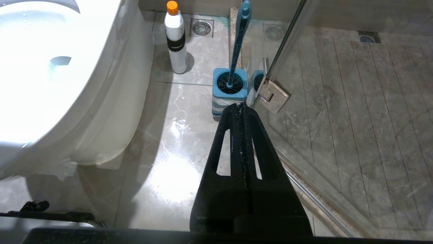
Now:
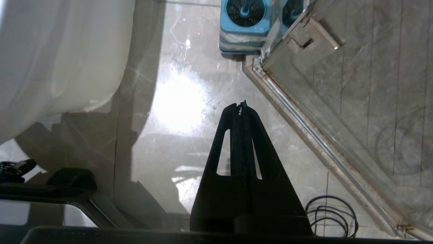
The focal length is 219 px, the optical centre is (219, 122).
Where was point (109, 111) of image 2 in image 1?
[119, 164]
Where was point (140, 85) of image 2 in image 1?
[147, 142]
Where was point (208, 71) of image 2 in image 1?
[203, 131]
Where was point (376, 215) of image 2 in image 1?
out of view
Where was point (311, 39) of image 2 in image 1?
[272, 94]
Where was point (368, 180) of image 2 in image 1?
[349, 221]
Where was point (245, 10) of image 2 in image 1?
[229, 84]
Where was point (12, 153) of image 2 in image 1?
[21, 203]
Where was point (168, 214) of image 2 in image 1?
out of view
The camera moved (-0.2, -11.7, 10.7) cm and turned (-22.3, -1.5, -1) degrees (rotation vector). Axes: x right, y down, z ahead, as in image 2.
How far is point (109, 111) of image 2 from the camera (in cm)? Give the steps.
In image 1: (119, 164)
Lens distortion: small
Corrected for the turn = (119, 164) rotated by (22.3, 1.5, 1) degrees = (126, 76)
Disparity in y = 76 - 111 = -35 px
Pixels from centre = 76 - 122 = -46 px
Depth = (focal length · move down - pixels from centre · move ahead) / disparity = (219 · (-11.7) - (-46) · 10.7) / (-35) = (-2562.3 - (-492.2)) / (-35) = -2070.1 / (-35) = 59.1 cm
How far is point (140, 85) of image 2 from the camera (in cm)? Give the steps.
In image 1: (147, 142)
Lens distortion: small
Corrected for the turn = (147, 142) rotated by (22.3, 1.5, 1) degrees = (151, 54)
Disparity in y = 54 - 85 = -31 px
Pixels from centre = 54 - 122 = -68 px
Depth = (focal length · move down - pixels from centre · move ahead) / disparity = (219 · (-11.7) - (-68) · 10.7) / (-31) = (-2562.3 - (-727.6)) / (-31) = -1834.7 / (-31) = 59.2 cm
